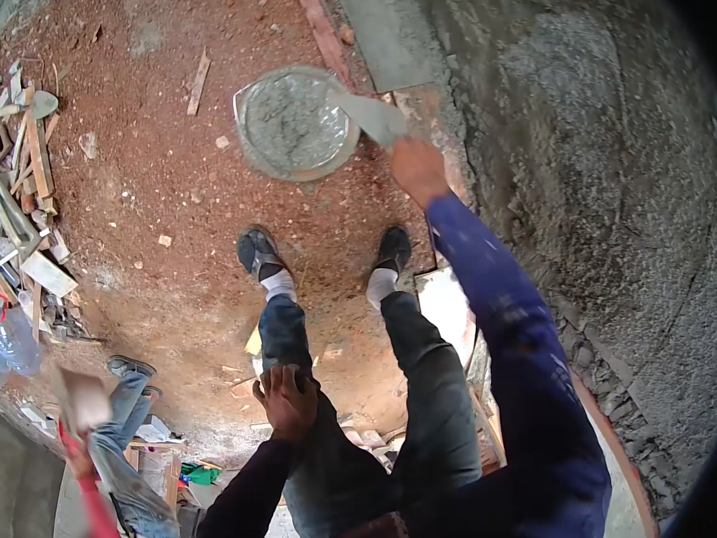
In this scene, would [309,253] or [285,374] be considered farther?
[309,253]

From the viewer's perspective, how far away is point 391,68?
64.7 cm

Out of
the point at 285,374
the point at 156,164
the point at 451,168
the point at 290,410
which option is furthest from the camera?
the point at 451,168

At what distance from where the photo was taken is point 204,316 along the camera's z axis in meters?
0.931

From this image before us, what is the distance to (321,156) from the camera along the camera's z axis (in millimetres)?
605

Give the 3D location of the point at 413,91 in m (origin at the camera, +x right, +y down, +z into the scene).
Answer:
(0.176, -0.498, 0.699)

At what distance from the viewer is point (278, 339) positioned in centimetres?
64.5

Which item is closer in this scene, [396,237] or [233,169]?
[233,169]

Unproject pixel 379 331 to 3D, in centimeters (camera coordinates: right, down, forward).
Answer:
(8.6, 24.9, 114.5)

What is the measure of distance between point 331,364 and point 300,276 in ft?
1.564

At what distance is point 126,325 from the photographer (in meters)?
0.871

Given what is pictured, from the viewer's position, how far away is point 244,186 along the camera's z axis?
725mm

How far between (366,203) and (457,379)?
1.825 feet

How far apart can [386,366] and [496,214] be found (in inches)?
32.82

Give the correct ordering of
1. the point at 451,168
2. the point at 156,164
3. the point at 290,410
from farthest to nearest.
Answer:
the point at 451,168
the point at 156,164
the point at 290,410

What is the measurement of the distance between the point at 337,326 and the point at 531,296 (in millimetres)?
871

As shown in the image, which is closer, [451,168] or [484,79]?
[484,79]

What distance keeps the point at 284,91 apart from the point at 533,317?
581 millimetres

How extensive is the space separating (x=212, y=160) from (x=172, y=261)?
1.184ft

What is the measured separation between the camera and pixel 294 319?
28.26 inches

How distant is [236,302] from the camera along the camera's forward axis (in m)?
0.933

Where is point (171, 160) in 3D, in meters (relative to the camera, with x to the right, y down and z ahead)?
(-0.500, -0.303, 0.623)

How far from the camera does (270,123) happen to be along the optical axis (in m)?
0.518
